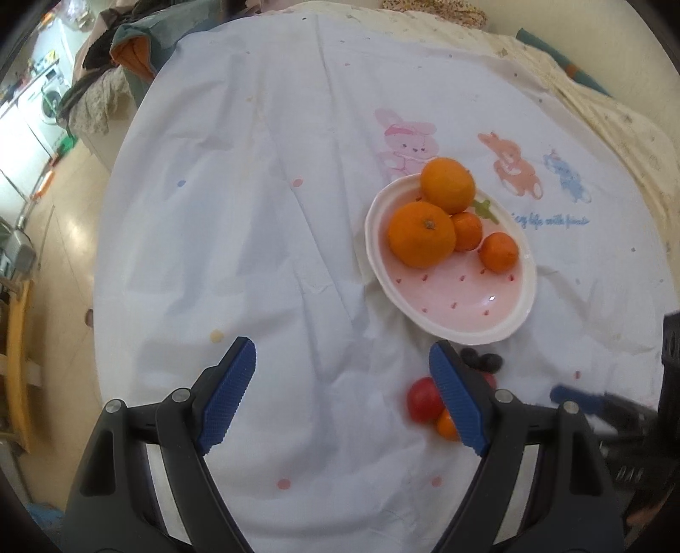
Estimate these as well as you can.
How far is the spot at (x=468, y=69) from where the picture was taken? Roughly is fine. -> 46 centimetres.
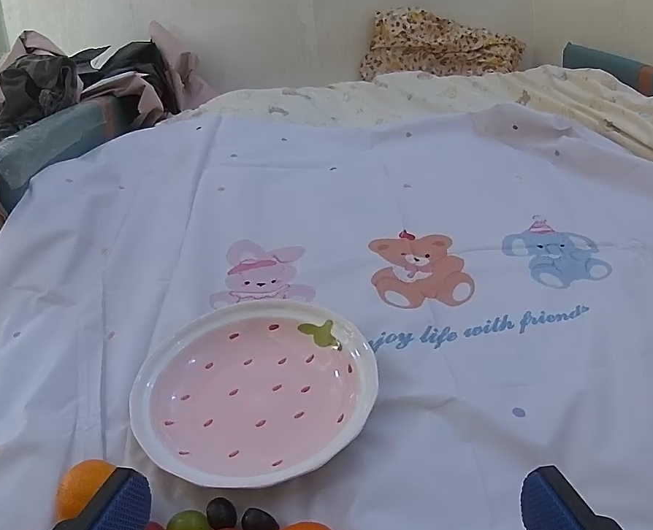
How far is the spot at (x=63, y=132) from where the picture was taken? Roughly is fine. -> 67 centimetres.
